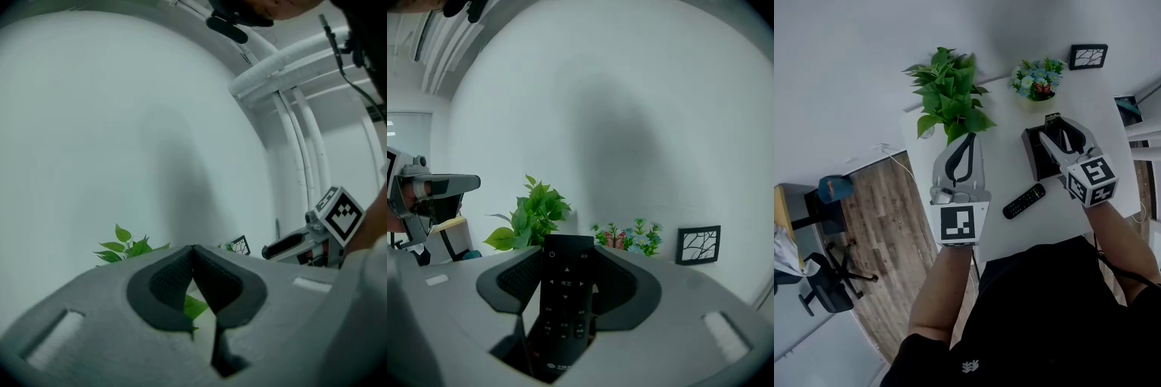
The surface at (606, 213) — depth?
a. 36 cm
b. 10 cm
c. 19 cm
d. 6 cm
-> a
How far away does the surface at (513, 181) sit from the point where this was shot?
a. 23 cm
b. 48 cm
-> b
I'd like the distance from the camera to the surface at (475, 123).
a. 112 cm
b. 55 cm
-> b
Could you estimate how far the surface at (505, 264) is from the camera?
a. 12 cm
b. 25 cm
c. 6 cm
d. 51 cm
-> c
Pick the farther one: the surface at (559, 220) or the surface at (597, 160).
a. the surface at (559, 220)
b. the surface at (597, 160)
-> a
Could you estimate how far the surface at (600, 220) is from the camera?
a. 37 cm
b. 21 cm
-> a
dist the surface at (600, 220) to the surface at (505, 264)?
a. 121 cm
b. 33 cm
c. 63 cm
d. 231 cm
-> b
